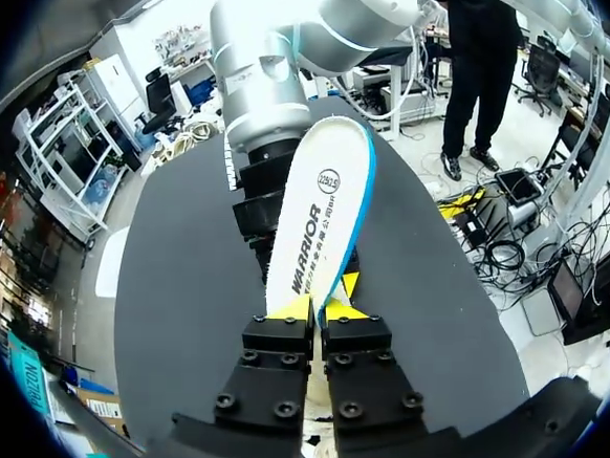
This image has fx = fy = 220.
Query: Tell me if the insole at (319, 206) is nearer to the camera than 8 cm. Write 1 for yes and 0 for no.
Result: 0
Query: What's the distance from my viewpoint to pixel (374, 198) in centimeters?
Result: ~33.9 cm.
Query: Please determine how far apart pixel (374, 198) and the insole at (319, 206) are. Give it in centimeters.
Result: ~25.5 cm.
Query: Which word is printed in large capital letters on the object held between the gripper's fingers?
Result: The word "WARRIOR" is printed on it.
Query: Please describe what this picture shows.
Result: A black gripper with yellow tips holds a white and blue insole above a dark table, with a robotic arm opposite and a cluttered laboratory in the background.
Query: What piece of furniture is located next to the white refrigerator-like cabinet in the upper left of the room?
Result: A black office chair is next to the white cabinet.
